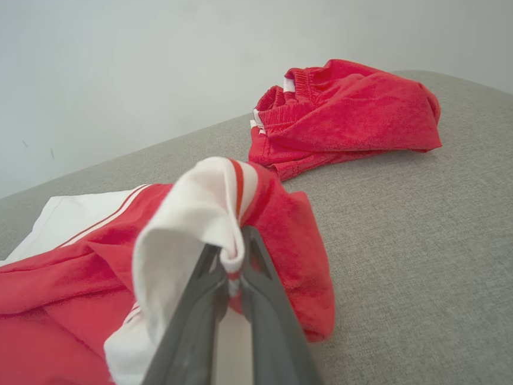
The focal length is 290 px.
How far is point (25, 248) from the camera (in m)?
0.274
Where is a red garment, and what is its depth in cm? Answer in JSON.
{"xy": [356, 113], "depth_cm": 21.0}
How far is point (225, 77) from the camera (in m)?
0.503
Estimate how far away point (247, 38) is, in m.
0.474
